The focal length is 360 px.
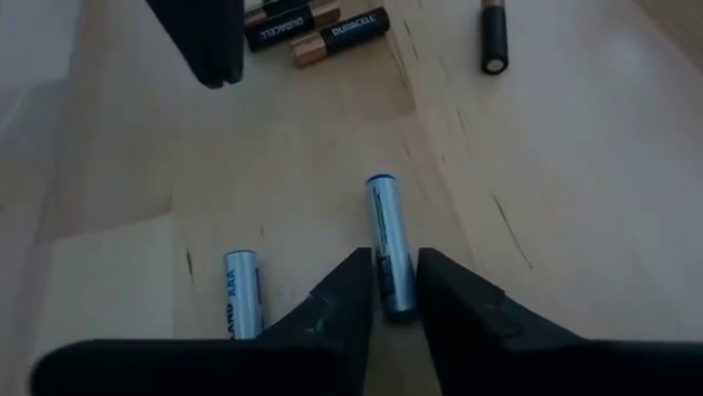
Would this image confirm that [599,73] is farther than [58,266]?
Yes

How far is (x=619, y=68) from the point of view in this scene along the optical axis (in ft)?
0.425

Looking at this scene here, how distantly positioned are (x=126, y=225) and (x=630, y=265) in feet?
0.486

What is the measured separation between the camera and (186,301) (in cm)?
10.1

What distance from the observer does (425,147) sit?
11.9 centimetres

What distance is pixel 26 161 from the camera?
0.125 m

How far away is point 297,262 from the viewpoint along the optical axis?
0.105 m

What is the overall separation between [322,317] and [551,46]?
133 millimetres

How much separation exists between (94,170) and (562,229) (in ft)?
0.492

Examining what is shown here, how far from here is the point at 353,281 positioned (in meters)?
0.080

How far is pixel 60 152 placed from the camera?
4.98 inches

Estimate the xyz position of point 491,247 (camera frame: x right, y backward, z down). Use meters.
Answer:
(0.040, -0.103, 0.014)

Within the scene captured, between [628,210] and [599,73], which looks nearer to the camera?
[628,210]

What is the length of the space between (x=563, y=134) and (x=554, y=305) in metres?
0.057

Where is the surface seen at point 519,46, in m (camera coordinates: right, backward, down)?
(0.064, -0.137, -0.057)

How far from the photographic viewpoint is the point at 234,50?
0.096 metres

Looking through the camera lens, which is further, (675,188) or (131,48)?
(131,48)
